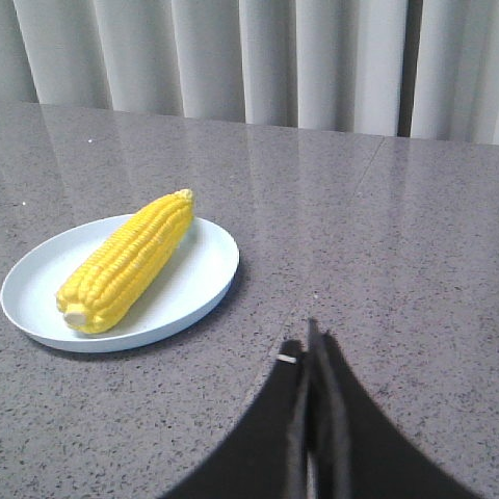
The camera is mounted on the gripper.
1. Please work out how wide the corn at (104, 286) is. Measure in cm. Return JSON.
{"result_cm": 4.6}
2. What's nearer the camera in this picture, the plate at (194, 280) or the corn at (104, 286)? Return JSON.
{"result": "corn"}
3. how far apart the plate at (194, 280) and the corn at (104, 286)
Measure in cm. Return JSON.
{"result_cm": 8.8}
